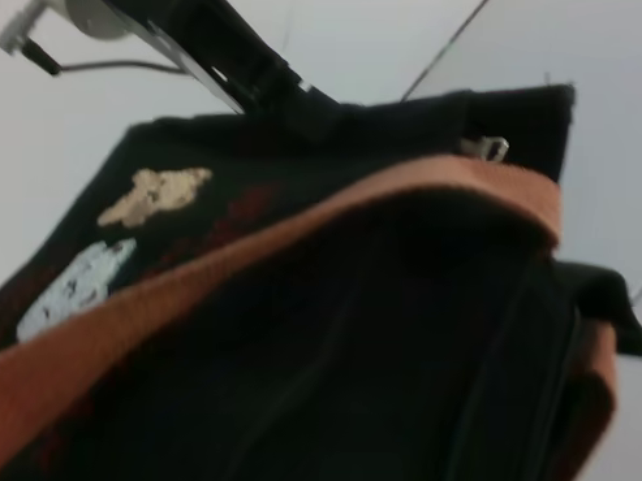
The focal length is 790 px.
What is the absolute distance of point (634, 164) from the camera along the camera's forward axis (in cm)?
74.5

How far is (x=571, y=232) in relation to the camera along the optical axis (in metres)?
0.74

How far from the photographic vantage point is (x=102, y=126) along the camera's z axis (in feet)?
2.65

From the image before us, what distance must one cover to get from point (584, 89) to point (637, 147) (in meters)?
0.11

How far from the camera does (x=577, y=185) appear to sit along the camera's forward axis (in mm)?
770

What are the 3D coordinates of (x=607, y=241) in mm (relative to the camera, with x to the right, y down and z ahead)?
(260, 1, 717)

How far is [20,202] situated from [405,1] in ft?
1.62

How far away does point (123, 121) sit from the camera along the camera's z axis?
816 mm

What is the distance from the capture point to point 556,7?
3.010ft

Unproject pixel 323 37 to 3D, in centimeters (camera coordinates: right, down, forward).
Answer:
(0.3, -23.2, 90.8)

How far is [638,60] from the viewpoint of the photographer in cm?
81.0

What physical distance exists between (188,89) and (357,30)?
21.9cm

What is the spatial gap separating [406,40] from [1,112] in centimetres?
47.7

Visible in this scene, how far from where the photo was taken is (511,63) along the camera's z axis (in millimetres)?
914

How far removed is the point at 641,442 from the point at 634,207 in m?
0.22

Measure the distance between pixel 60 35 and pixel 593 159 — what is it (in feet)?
1.71

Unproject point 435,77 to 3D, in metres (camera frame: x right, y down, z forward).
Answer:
(0.141, -0.200, 0.976)

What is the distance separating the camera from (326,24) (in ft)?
2.96
